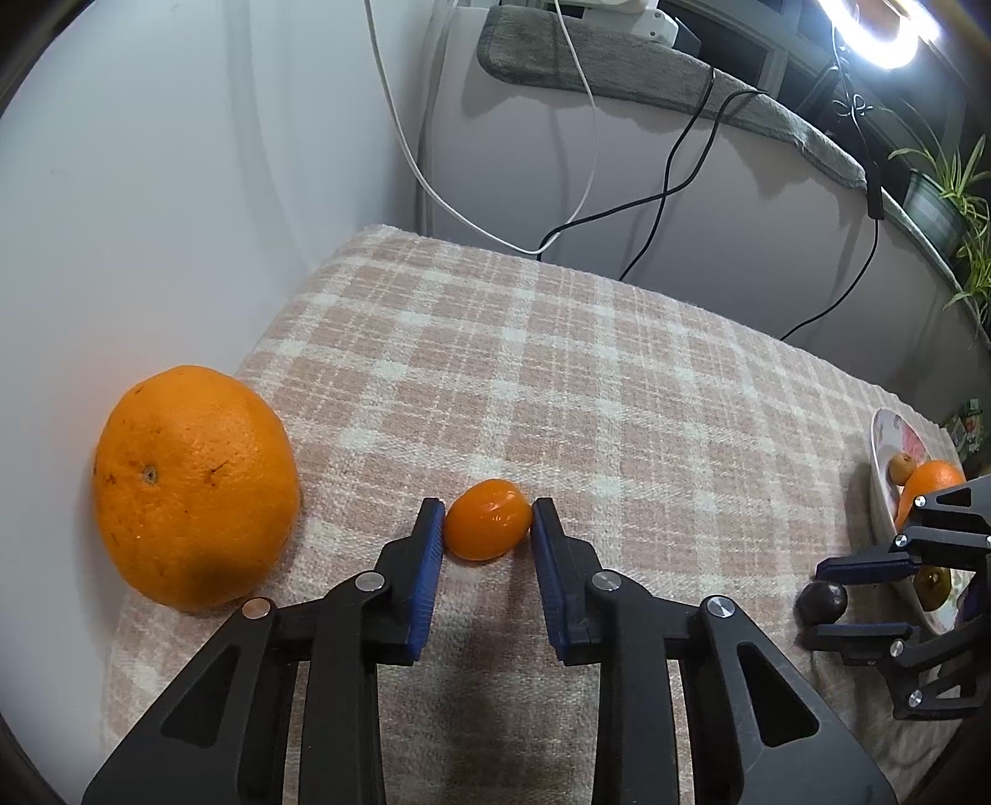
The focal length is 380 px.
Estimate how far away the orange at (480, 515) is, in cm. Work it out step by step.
Actual size ≈ 2.3 cm
Opposite edges: (465, 491), (505, 552)
Size in pixels = √((505 − 465)² + (552 − 491)²) = 73 px
Distance from the camera = focal length × actual size / size in pixels = 380 × 2.3 / 73 = 12.0 cm
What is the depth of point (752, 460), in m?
0.159
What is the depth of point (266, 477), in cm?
8.7
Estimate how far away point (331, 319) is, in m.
0.176
